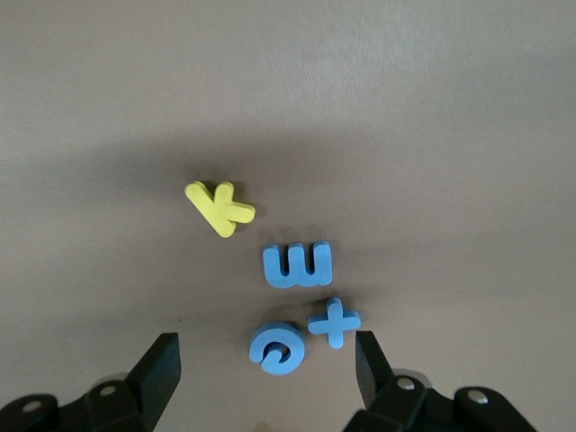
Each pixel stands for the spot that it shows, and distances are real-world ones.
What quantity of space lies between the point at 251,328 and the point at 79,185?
12.4cm

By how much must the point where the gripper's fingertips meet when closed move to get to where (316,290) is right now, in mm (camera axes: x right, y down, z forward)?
(26, -18, 35)

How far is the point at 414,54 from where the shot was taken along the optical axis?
0.163 m

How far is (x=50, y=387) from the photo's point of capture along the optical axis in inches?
8.72

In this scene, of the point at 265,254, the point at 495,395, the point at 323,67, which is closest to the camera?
the point at 495,395

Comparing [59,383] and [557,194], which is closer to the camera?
[557,194]

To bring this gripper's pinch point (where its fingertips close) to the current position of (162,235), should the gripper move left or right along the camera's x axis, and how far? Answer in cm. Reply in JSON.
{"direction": "left", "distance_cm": 5.9}

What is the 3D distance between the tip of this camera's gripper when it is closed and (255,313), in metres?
0.041

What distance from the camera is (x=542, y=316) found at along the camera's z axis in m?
0.200

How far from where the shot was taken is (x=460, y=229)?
0.611 feet

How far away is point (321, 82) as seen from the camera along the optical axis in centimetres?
16.7

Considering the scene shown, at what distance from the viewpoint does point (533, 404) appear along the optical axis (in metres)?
0.218

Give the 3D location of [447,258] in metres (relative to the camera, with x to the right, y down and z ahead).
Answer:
(0.087, 0.023, 0.191)

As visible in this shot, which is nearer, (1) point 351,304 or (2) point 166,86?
(2) point 166,86

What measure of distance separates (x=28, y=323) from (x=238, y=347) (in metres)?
0.128

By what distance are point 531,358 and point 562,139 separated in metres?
0.130

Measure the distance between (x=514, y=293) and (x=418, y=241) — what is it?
0.066 meters

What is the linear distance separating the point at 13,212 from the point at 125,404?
0.147 m

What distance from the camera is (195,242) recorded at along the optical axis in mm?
191

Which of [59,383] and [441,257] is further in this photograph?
[59,383]

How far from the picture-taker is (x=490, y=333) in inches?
8.04

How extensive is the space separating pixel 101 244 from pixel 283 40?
145 millimetres

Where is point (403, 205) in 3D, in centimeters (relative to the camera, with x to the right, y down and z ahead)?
(6.0, -0.6, 18.3)

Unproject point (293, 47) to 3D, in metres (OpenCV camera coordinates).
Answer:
(0.002, -0.080, 0.163)

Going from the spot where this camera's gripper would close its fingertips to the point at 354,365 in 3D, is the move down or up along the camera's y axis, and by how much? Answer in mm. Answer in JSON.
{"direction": "down", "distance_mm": 31}

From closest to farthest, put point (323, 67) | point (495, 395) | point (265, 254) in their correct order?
point (495, 395), point (323, 67), point (265, 254)

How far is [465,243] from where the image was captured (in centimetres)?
18.8
